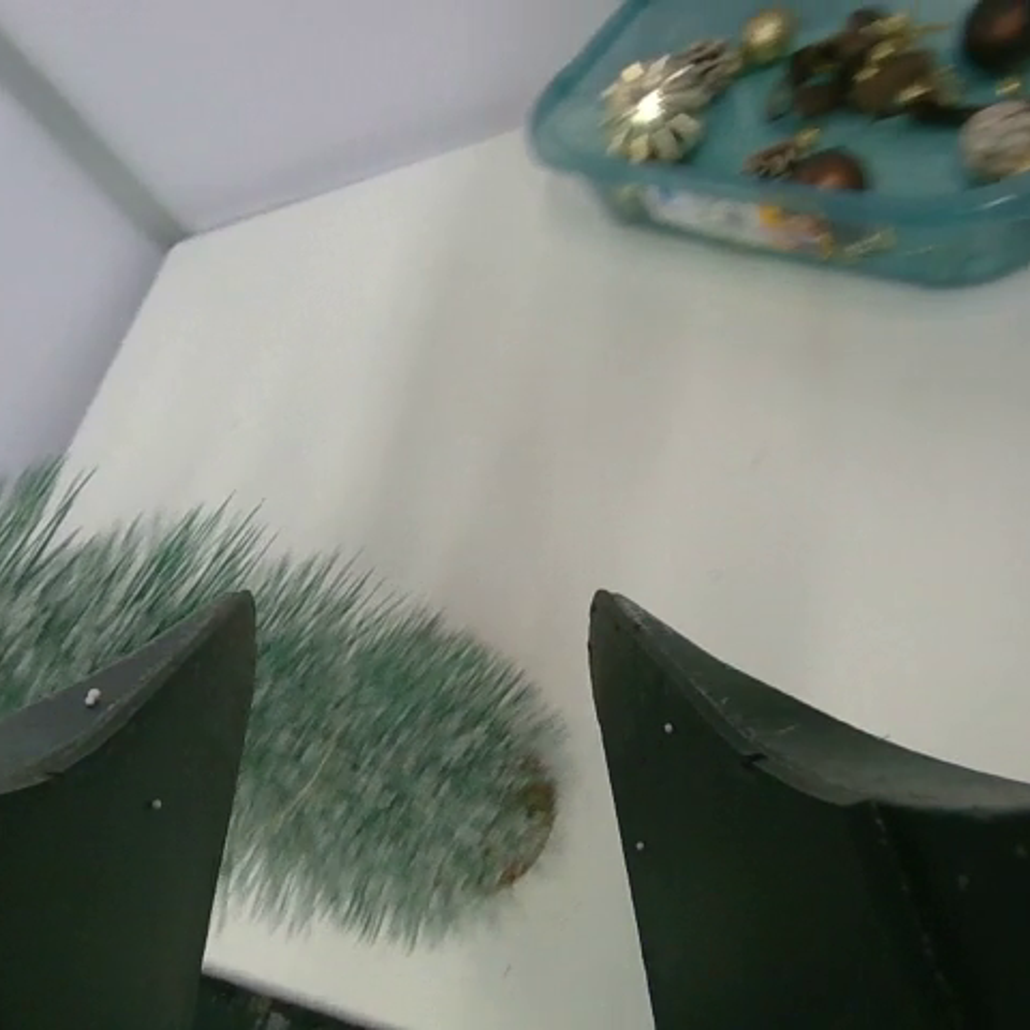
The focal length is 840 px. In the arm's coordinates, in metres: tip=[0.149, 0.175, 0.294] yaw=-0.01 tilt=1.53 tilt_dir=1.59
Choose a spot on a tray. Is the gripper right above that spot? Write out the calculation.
Tray: pixel (934, 230)
Spot straight below the gripper: (778, 910)
Error right in the picture ≈ 0.155 m
Error up in the picture ≈ 0.279 m
Picture right, in the arm's axes = (cos(yaw), sin(yaw)) = (cos(-0.01), sin(-0.01)) = (1.000, -0.010)
Picture up, in the arm's axes = (-sin(yaw), cos(yaw)) = (0.010, 1.000)
Move = error right · picture right + error up · picture up = 0.155 · (1.000, -0.010) + 0.279 · (0.010, 1.000) = (0.158, 0.277) m
Target = tip + move = (0.149, 0.175) + (0.158, 0.277) = (0.307, 0.452) m
Length of the move = √(0.158² + 0.277²) = 0.319 m
Lined up (within 0.02 m)? 0.319 ≥ 0.02, so no
